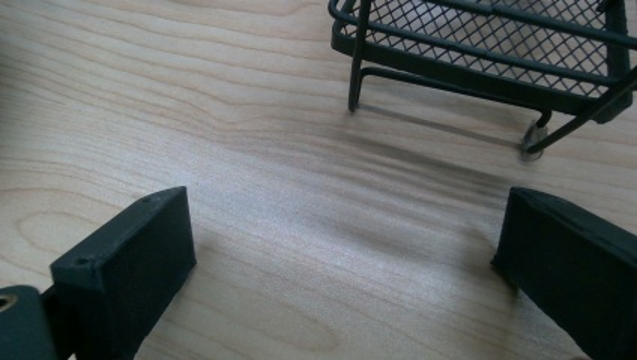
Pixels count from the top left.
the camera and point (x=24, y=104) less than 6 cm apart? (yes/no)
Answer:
no
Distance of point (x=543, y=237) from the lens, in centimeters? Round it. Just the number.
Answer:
7
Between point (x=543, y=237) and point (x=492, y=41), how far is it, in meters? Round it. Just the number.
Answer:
0.10
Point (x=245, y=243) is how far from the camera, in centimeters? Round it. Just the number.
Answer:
10
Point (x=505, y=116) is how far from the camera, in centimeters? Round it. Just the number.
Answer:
12
